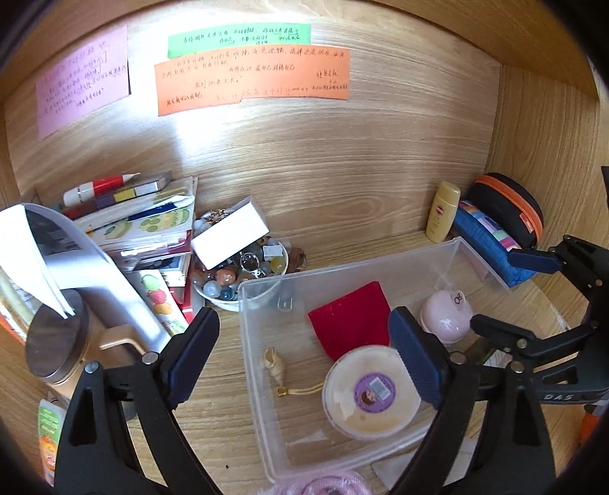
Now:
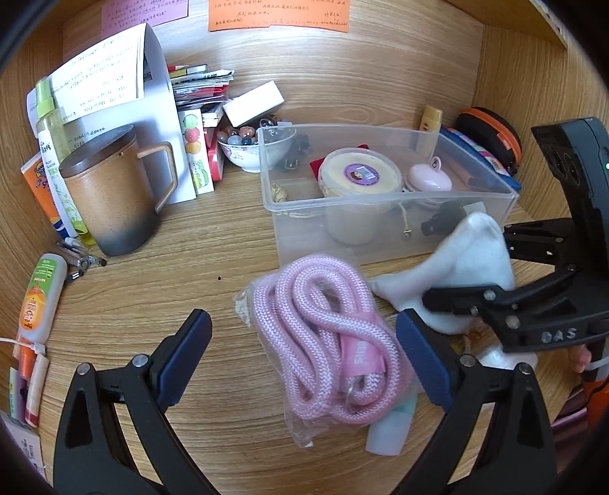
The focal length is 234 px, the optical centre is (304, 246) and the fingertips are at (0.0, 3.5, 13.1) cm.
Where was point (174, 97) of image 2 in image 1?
[118, 265]
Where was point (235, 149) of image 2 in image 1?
[214, 300]
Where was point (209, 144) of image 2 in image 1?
[182, 300]
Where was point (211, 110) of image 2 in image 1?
[173, 264]
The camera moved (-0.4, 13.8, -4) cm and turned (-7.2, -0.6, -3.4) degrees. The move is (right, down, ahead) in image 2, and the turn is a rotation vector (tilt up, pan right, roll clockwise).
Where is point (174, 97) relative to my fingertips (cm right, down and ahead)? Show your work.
Match in image 1: (118, 265)
Lens distortion: too large to triangulate
Estimated depth ≈ 18.0 cm
Right of the camera ≈ -13.5 cm
Down from the camera ≈ -15.5 cm
From the fingertips = (right, down, depth) - fingertips = (-13.5, -15.5, 18.0) - (0.0, 3.5, 13.1) = (-13.5, -19.0, 4.9) cm
Is that point where the fingertips would close? no
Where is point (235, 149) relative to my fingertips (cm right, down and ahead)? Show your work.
Match in image 1: (214, 300)
Lens distortion: too large to triangulate
Estimated depth ≈ 25.9 cm
Right of the camera ≈ -8.4 cm
Down from the camera ≈ -11.8 cm
From the fingertips = (right, down, depth) - fingertips = (-8.4, -11.8, 25.9) - (0.0, 3.5, 13.1) = (-8.4, -15.3, 12.8) cm
Is that point where the fingertips would close? no
